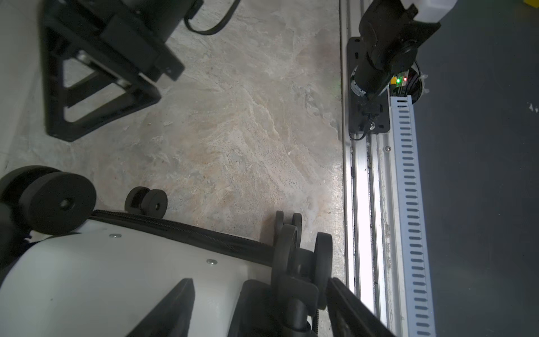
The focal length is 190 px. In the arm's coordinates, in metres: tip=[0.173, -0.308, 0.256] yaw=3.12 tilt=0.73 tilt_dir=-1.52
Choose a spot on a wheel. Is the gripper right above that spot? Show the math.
Wheel: pixel (57, 201)
Where the gripper would land: (273, 241)
Offset right in the image ≈ -0.203 m
Offset up in the image ≈ 0.049 m
Image right, in the arm's axes = (cos(yaw), sin(yaw)) = (cos(3.12), sin(3.12)) = (-1.000, 0.022)
Image up, in the arm's axes = (-sin(yaw), cos(yaw)) = (-0.022, -1.000)
Move = offset right × image right + offset up × image up = -0.203 × (-1.000, 0.022) + 0.049 × (-0.022, -1.000) = (0.202, -0.053) m
Goal = tip + move = (0.173, -0.308) + (0.202, -0.053) = (0.375, -0.361) m
Length of the move = √(0.202² + (-0.053)²) = 0.209 m
Lined up (within 0.02 m)? 0.209 ≥ 0.02, so no
